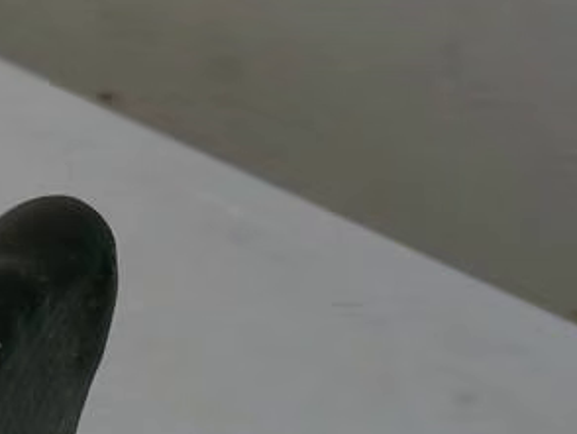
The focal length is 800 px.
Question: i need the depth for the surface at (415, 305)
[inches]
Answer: Approximately 10.4 in

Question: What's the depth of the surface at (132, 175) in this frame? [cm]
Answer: Approximately 31.0 cm

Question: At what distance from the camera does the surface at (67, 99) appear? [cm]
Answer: Approximately 36.2 cm

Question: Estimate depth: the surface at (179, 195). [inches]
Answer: Approximately 11.9 in

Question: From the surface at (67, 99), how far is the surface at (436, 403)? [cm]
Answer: Approximately 22.3 cm

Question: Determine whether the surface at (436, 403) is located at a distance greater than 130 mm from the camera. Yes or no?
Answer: Yes

